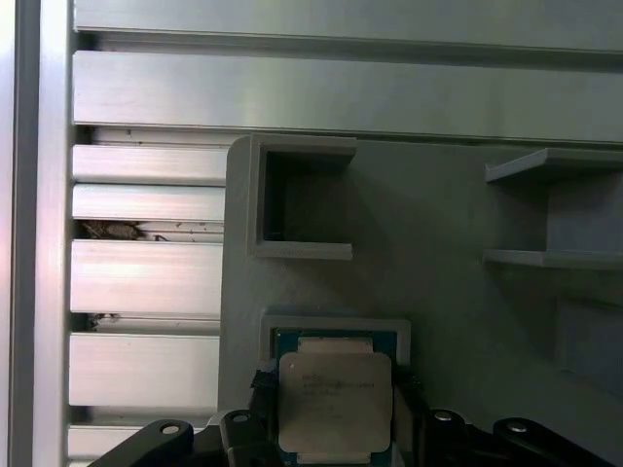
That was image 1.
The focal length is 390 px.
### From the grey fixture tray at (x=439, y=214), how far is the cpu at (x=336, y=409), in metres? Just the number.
0.086

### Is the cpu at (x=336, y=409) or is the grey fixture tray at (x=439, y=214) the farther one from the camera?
grey fixture tray

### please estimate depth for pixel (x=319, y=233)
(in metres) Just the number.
0.157

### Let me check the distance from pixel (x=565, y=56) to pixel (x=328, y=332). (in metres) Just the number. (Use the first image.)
0.157

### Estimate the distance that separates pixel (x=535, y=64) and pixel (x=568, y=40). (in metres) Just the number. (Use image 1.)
0.017

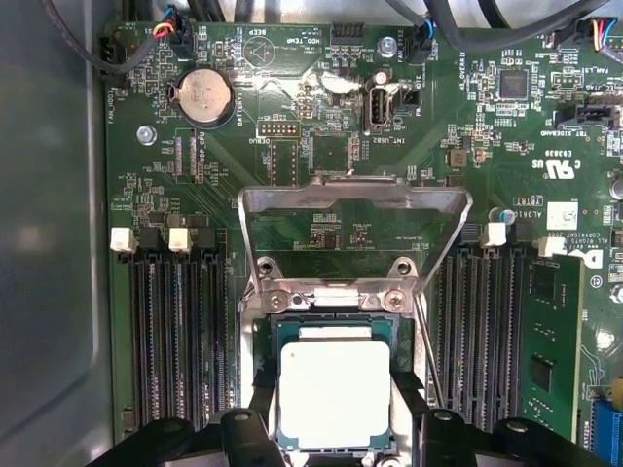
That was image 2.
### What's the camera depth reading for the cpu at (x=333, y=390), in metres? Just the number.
0.146

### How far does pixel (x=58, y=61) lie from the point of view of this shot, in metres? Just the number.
0.125

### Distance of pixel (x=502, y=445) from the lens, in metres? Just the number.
0.099

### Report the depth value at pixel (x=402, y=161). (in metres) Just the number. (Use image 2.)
0.156

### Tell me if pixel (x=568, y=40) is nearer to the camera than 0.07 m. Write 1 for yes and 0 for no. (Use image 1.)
0

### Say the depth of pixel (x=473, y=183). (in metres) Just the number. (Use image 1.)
0.159

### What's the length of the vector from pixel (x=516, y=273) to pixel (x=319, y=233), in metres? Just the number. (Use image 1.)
0.084

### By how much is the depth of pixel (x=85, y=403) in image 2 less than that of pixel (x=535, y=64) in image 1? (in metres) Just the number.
0.025

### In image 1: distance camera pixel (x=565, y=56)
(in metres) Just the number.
0.167

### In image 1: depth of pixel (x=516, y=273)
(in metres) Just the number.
0.160

